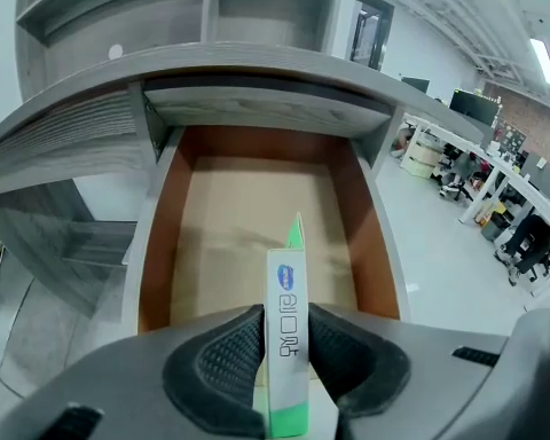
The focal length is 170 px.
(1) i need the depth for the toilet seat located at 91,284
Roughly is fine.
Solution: no toilet seat in view
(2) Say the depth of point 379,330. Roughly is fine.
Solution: 0.06 metres
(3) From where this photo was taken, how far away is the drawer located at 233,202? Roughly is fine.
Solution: 0.19 metres
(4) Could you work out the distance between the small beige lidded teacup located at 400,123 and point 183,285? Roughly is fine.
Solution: small beige lidded teacup not visible
